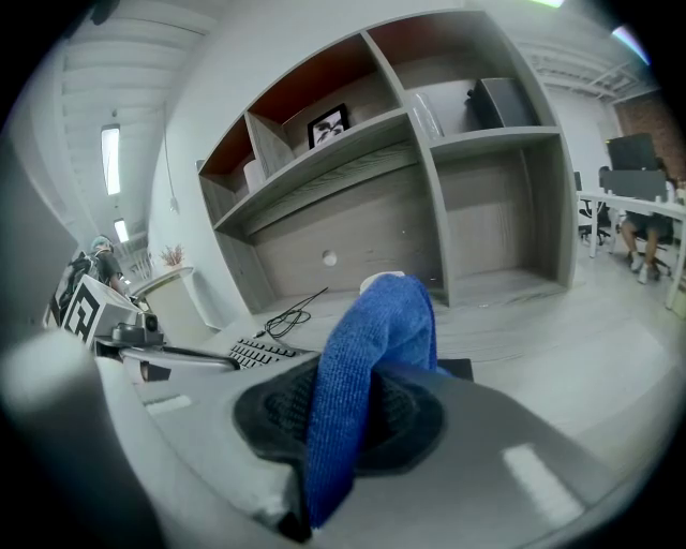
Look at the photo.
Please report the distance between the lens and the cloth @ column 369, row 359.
7.2 centimetres.
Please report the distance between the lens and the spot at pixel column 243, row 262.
54.4 centimetres.
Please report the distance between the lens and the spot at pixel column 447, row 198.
30.7 centimetres.
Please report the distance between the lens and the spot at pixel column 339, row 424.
6.3 centimetres.
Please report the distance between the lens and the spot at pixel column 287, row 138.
37.8 centimetres.
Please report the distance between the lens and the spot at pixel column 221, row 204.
47.7 centimetres.
